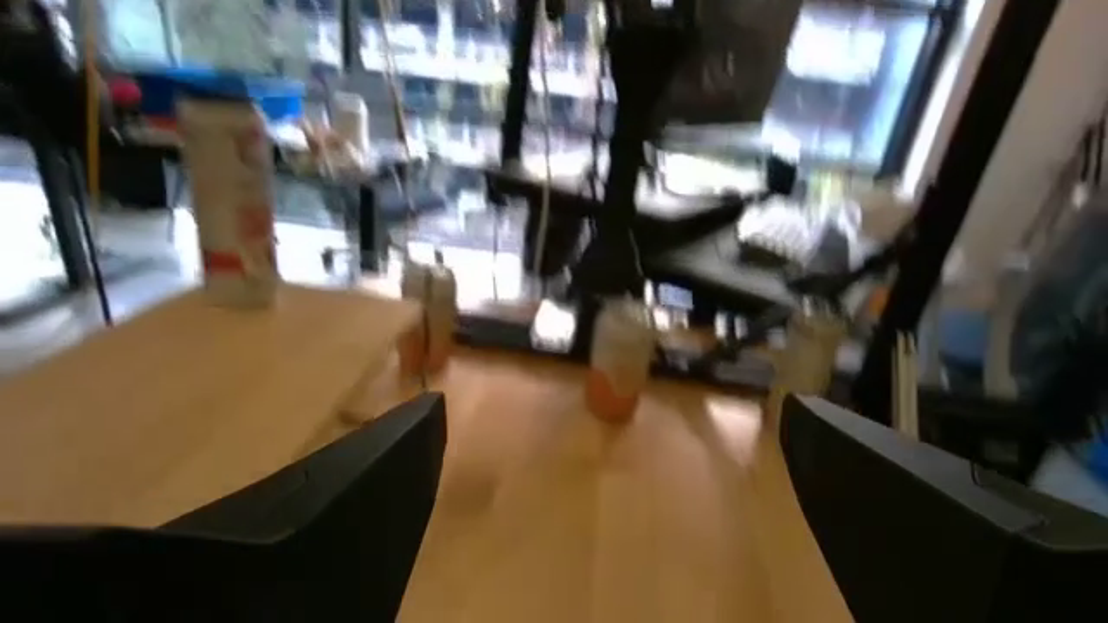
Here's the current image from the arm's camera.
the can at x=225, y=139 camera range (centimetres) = 39
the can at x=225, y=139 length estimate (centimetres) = 15
